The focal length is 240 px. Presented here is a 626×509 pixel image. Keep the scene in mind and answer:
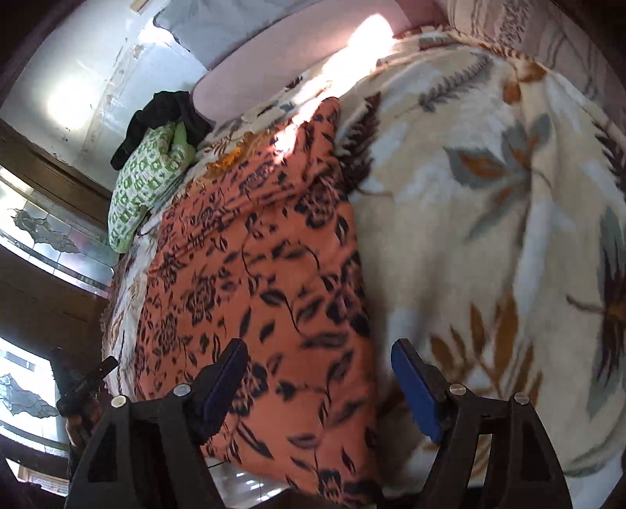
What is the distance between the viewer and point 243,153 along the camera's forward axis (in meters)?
0.407

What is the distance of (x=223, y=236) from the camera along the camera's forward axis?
312 millimetres

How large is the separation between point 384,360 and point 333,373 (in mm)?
39

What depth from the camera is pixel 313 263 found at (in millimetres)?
220

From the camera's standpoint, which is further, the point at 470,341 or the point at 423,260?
the point at 423,260

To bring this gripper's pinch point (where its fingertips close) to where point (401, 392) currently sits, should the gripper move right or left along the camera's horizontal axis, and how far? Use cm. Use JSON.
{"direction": "right", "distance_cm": 5.7}

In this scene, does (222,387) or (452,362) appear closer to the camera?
(222,387)

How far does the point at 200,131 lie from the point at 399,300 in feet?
2.323

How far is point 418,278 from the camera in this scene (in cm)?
16.8

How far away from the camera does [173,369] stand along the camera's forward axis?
284 mm

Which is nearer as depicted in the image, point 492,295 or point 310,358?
point 492,295

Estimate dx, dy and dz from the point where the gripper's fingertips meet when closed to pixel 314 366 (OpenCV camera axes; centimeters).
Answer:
(-0.3, 3.5, 5.3)

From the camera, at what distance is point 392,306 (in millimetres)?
172

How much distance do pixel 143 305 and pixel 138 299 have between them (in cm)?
8.3

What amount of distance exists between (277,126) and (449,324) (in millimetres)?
430

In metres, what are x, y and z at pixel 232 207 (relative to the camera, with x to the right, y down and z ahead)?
(-0.123, -0.098, 0.322)

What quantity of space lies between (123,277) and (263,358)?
81.6cm

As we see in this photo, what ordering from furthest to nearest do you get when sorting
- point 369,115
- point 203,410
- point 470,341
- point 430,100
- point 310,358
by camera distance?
point 369,115 > point 430,100 > point 310,358 > point 470,341 > point 203,410

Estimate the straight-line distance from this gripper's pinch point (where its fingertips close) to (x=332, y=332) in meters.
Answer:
0.057

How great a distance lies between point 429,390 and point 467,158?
0.690 feet

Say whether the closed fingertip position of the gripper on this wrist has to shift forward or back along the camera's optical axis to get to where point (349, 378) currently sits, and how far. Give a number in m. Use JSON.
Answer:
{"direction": "forward", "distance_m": 0.029}

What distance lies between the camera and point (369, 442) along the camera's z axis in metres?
0.128

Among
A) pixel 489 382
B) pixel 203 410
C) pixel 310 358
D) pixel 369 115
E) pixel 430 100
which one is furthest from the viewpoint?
pixel 369 115

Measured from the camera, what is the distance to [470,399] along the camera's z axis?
6.2 cm

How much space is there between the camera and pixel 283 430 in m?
0.175

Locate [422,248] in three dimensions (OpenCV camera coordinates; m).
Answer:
(0.082, -0.021, 0.174)

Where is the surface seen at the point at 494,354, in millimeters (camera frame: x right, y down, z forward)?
(109, 48, 113)
